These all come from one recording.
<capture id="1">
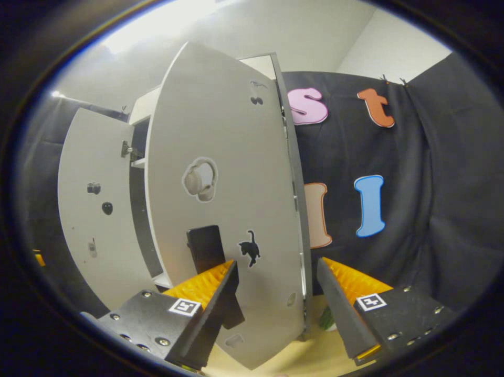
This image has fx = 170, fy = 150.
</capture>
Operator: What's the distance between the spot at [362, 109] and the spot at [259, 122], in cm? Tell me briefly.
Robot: Best guess: 70.4 cm.
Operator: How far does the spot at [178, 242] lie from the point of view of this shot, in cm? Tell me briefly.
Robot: 13.0 cm from the camera.
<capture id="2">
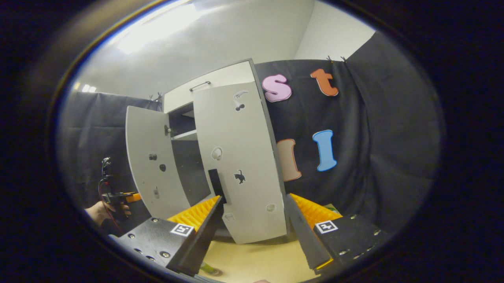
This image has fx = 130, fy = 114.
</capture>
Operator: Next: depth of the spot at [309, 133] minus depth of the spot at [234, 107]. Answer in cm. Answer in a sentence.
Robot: The gap is 34.1 cm.
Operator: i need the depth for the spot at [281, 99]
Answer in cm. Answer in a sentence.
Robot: It's roughly 78.6 cm from the lens.
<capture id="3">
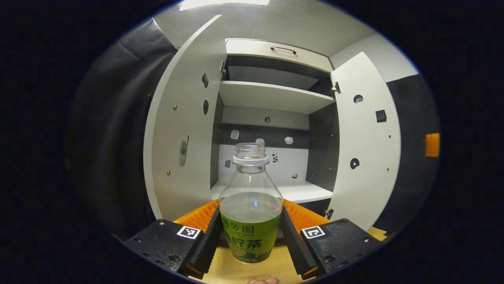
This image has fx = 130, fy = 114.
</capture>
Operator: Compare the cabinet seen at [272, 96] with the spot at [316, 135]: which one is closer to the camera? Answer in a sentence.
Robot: That would be the cabinet seen at [272, 96].
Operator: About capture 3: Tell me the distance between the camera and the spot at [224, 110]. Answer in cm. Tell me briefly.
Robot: Roughly 62.8 cm.
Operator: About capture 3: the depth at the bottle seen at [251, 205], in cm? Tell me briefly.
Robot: 9.3 cm from the camera.
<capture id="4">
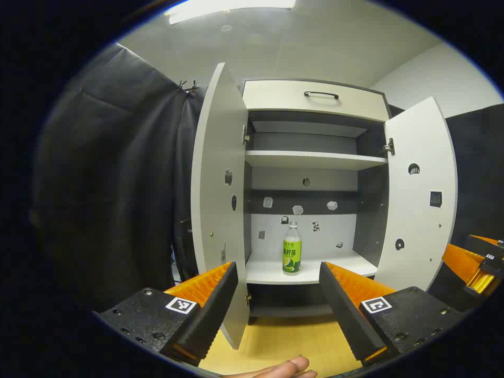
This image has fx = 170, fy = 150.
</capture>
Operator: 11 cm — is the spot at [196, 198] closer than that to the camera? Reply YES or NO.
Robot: NO
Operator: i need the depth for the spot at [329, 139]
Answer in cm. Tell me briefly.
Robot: Depth: 67.5 cm.
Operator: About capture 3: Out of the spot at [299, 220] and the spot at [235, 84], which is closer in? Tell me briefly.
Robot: The spot at [299, 220], by the look of it.
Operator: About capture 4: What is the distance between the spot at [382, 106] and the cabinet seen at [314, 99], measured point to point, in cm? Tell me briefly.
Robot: Close to 25.9 cm.
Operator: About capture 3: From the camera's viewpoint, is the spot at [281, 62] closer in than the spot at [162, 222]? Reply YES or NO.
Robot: NO
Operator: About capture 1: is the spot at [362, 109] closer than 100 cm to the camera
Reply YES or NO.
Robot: YES
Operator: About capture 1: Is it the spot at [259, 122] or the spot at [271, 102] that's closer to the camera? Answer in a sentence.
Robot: That would be the spot at [259, 122].
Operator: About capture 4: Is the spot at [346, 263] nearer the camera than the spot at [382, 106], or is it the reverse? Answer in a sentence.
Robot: Pretty sure it's the spot at [382, 106].
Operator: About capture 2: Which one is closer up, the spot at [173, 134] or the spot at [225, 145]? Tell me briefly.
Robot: The spot at [225, 145], it seems.
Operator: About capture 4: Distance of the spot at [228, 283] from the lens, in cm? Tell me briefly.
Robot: Depth: 12.3 cm.
